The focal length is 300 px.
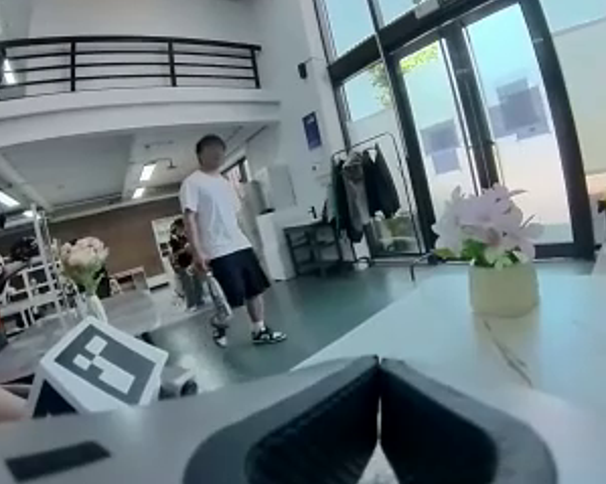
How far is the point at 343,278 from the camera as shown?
11.267 ft

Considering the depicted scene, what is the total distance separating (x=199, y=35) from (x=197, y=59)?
326 millimetres

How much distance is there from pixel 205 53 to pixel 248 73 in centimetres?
61.2

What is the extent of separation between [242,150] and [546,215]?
13.901 ft

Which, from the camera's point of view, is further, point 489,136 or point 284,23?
point 284,23

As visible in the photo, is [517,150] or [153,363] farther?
[517,150]

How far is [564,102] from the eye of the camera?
5.157ft

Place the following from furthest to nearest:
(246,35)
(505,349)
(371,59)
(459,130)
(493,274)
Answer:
(246,35)
(371,59)
(459,130)
(493,274)
(505,349)

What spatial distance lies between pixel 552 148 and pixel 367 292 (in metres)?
2.014

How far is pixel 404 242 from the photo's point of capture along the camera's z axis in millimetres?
3232

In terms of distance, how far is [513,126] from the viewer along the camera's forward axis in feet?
6.504

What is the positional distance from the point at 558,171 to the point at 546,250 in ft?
2.244

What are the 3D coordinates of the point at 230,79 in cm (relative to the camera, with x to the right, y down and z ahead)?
(-101.9, -205.3, 374.1)

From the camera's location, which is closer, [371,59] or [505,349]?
[505,349]

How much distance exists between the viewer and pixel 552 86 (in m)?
1.602

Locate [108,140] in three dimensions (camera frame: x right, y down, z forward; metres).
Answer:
(-2.417, -1.157, 3.514)

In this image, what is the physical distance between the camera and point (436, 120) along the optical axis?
254.0 cm

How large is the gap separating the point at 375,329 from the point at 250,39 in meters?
4.453

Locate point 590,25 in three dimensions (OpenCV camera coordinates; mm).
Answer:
(1990, -1592, 1253)

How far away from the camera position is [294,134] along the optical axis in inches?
146.32

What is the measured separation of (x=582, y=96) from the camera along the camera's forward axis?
148.1 cm

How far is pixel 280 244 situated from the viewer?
396.3 centimetres

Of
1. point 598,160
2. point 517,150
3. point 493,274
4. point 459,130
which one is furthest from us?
point 459,130
